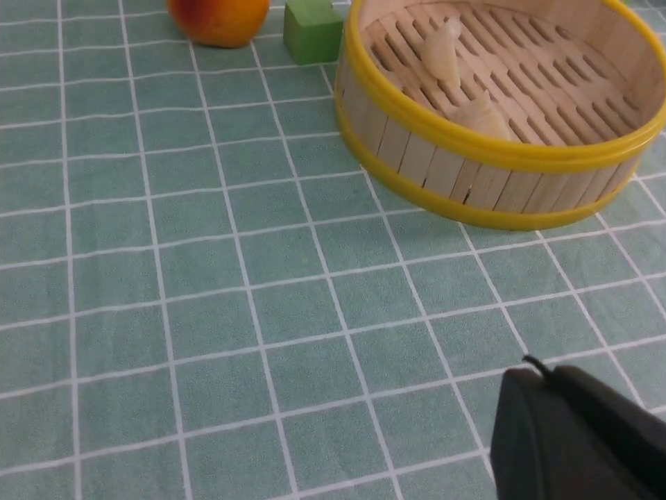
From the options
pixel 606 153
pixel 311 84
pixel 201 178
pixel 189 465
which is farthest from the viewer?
pixel 311 84

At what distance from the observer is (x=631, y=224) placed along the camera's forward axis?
427 mm

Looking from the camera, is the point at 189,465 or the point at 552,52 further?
the point at 552,52

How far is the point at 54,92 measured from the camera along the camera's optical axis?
44.2cm

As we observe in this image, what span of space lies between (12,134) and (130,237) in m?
0.12

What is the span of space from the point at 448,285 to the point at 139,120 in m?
0.24

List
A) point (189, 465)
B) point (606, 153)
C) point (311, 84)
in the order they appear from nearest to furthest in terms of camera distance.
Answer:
point (189, 465)
point (606, 153)
point (311, 84)

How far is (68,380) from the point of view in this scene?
312 mm

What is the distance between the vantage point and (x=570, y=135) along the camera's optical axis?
17.01 inches

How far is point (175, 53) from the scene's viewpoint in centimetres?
48.4

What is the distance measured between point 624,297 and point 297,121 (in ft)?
0.80

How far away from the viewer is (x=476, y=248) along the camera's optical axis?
399 millimetres

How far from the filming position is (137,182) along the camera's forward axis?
399mm

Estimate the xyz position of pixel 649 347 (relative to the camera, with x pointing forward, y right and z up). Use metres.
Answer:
(0.368, 0.180, -0.056)

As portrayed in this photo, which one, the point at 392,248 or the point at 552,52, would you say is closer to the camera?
the point at 392,248

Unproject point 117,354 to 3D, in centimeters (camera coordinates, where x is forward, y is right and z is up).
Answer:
(32.4, -11.3, -5.5)

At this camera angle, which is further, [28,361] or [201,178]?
[201,178]

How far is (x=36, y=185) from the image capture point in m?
0.39

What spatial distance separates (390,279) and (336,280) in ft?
0.11

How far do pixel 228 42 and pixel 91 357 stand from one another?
0.28 m

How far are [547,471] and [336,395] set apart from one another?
0.24 meters

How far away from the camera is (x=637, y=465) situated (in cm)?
8.9

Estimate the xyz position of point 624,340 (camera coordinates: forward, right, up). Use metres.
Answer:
(0.370, 0.167, -0.052)
